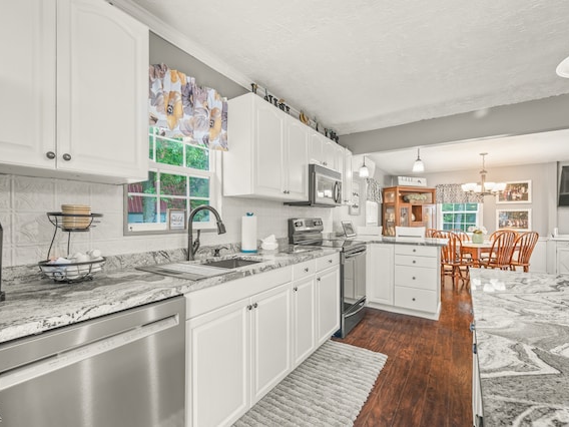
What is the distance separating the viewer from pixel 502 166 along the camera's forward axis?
20.6 feet

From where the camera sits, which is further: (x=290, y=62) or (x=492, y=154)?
(x=492, y=154)

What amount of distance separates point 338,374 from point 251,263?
1074mm

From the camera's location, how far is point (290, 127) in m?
2.68

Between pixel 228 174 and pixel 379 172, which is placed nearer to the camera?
pixel 228 174

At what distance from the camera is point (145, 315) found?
3.57 ft

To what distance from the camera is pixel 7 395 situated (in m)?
0.78

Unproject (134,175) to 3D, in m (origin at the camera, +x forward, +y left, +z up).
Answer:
(1.43, 0.73, 0.18)

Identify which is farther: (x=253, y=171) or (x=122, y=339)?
(x=253, y=171)

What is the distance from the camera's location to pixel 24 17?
3.55 ft

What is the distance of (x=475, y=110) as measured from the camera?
318 centimetres

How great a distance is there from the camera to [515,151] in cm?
495

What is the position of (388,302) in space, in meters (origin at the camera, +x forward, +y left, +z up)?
(3.53, -1.29, -1.10)

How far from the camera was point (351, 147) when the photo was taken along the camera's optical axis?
13.5 feet

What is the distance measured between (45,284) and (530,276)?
2.28 m

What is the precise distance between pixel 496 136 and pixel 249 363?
3417 mm

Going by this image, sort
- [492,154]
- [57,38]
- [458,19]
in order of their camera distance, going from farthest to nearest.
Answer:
[492,154]
[458,19]
[57,38]

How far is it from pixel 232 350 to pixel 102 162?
3.66ft

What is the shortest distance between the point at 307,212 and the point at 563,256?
5.30 metres

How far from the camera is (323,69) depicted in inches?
96.5

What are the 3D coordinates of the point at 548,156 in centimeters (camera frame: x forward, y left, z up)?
(530, -500, 107)

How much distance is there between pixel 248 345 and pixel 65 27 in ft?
5.61

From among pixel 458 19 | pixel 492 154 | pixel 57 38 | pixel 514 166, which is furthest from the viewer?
pixel 514 166
